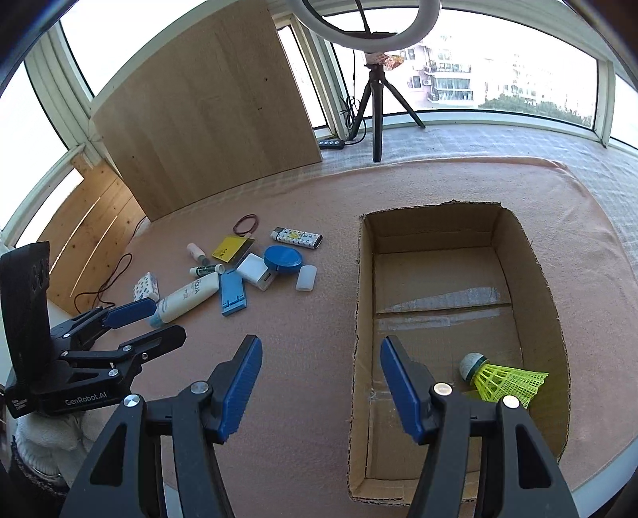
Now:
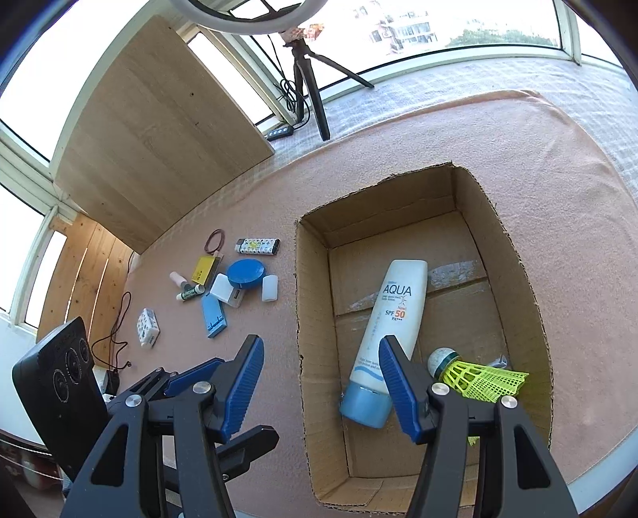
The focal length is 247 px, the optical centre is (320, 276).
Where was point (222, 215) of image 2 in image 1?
[257, 203]
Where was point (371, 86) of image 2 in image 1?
[423, 126]
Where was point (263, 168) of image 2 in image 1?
[309, 171]
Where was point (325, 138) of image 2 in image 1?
[376, 159]
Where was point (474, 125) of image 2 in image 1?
[510, 181]
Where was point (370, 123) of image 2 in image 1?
[419, 158]
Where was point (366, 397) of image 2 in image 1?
hidden
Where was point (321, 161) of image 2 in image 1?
[370, 178]
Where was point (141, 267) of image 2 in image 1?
[150, 233]
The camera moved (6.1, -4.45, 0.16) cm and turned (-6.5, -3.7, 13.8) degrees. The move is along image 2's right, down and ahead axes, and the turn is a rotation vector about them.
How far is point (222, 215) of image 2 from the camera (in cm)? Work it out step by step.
In image 1: (257, 203)
Lens distortion: too large to triangulate
Depth by eye ≈ 43.8 cm
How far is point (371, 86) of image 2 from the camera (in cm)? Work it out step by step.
In image 1: (423, 126)
Lens distortion: too large to triangulate
Depth by eye ≈ 39.1 cm
